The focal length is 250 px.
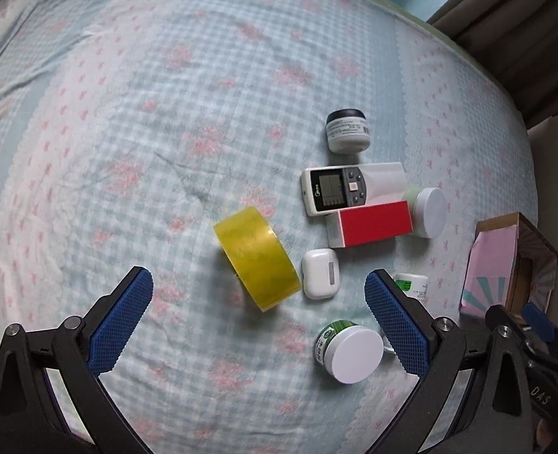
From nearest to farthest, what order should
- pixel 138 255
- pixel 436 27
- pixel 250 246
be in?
pixel 250 246 → pixel 138 255 → pixel 436 27

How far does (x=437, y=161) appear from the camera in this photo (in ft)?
1.236

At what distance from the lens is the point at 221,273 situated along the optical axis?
0.282m

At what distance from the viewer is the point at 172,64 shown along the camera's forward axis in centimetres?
29.5

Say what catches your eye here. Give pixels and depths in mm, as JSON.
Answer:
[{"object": "yellow tape roll", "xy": [256, 258], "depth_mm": 188}]

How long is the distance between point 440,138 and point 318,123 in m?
0.261

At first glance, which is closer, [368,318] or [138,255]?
[138,255]

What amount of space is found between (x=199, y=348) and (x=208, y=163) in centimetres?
22.5

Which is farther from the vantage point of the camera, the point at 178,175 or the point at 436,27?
the point at 436,27

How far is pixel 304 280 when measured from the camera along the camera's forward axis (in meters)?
0.299

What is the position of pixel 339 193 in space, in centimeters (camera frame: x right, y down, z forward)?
(7.6, -4.1, 30.8)

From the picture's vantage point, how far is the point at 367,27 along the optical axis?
1.231 feet

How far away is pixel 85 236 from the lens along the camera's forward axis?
248mm

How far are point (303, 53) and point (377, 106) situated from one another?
0.148 metres

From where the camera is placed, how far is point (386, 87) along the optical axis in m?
0.362

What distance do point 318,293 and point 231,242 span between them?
0.485 ft

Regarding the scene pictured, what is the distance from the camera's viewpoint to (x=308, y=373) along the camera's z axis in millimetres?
286

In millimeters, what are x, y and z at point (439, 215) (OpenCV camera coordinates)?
(232, -11, 310)
